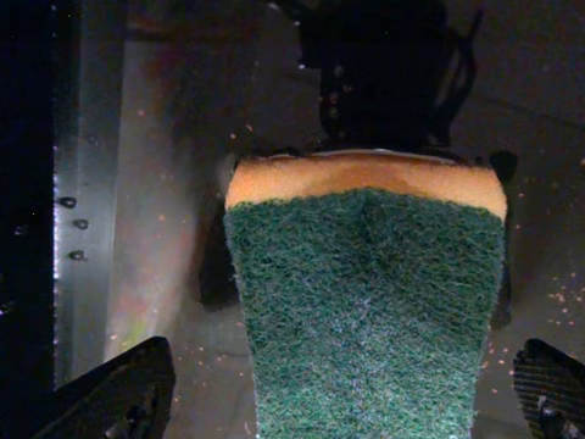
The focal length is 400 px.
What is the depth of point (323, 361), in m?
0.082
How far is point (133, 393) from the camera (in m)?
0.078
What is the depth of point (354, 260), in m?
0.074
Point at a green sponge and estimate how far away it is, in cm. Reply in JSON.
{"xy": [367, 264], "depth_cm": 7.4}
